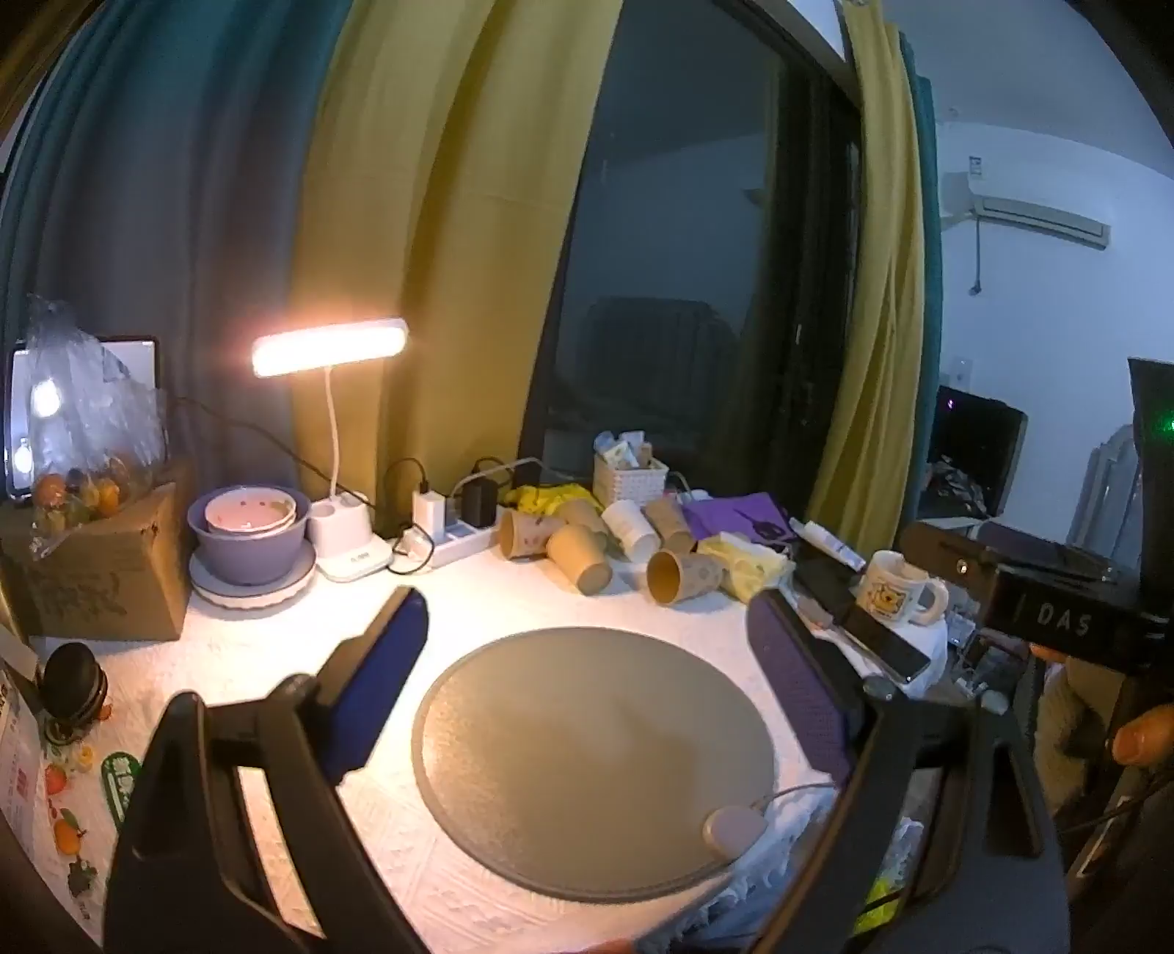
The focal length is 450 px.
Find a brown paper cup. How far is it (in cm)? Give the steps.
Position in the image: (572, 548)
Edge pixels: (557, 530), (607, 585)
Size in pixels = sqrt((607 - 557)^2 + (585 - 530)^2) = 74 px
Physical size ≈ 9.9 cm
Depth = focal length * physical size / size in pixels = 450 * 9.9 / 74 = 60.2 cm
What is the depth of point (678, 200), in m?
0.882
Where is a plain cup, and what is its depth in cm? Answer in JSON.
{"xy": [666, 514], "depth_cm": 69.7}
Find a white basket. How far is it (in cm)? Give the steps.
Position in the image: (613, 485)
Edge pixels: (593, 480), (664, 485)
Size in pixels = sqrt((664 - 593)^2 + (485 - 480)^2) = 71 px
Physical size ≈ 12.1 cm
Depth = focal length * physical size / size in pixels = 450 * 12.1 / 71 = 76.7 cm
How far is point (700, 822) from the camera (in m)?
0.255
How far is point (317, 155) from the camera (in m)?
0.339
